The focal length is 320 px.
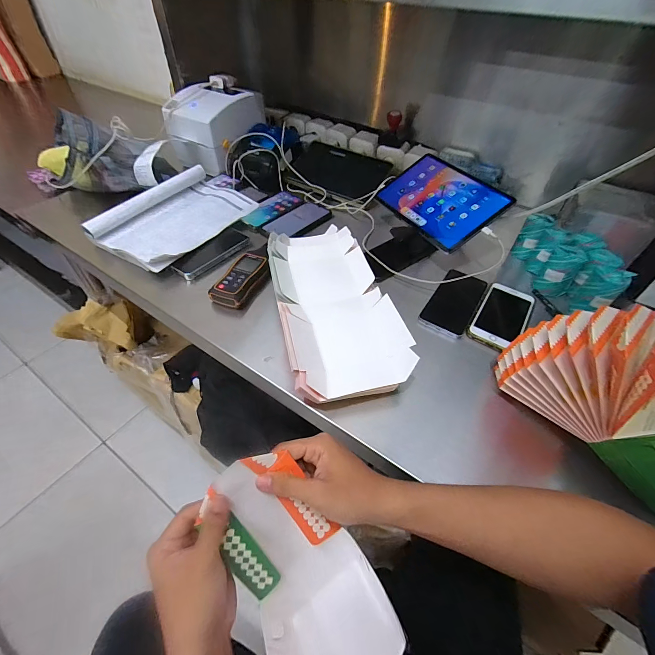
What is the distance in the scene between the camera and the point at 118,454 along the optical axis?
114.8cm

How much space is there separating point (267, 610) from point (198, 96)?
101.4 cm

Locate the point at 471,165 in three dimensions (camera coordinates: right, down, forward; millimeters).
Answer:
(363, -407, 801)

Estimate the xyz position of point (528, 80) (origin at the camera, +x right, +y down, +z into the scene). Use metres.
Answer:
(0.581, -0.714, 0.919)

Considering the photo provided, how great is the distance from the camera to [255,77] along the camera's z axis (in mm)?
1034

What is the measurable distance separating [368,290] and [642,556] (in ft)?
1.40

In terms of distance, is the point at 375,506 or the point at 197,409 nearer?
the point at 375,506

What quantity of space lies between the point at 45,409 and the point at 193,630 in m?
1.41

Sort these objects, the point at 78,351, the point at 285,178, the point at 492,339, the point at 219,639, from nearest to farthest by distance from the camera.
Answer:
the point at 219,639, the point at 492,339, the point at 285,178, the point at 78,351

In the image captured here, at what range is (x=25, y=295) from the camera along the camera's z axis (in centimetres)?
162.2

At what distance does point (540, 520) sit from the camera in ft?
0.91

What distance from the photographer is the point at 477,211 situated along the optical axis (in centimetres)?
61.2

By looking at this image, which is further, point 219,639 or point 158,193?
point 158,193

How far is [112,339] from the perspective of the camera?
889 millimetres

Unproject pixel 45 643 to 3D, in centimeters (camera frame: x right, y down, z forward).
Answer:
(-73.2, 81.9, 82.5)

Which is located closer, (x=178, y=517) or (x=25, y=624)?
(x=178, y=517)

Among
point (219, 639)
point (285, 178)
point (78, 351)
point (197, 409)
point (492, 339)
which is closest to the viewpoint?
point (219, 639)

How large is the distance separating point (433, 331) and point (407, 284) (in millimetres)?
114

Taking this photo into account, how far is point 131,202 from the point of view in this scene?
26.12 inches

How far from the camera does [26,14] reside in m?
1.39

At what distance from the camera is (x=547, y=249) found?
0.60 meters

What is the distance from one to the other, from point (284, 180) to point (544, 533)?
85.6cm

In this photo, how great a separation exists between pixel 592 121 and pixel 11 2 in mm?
2249
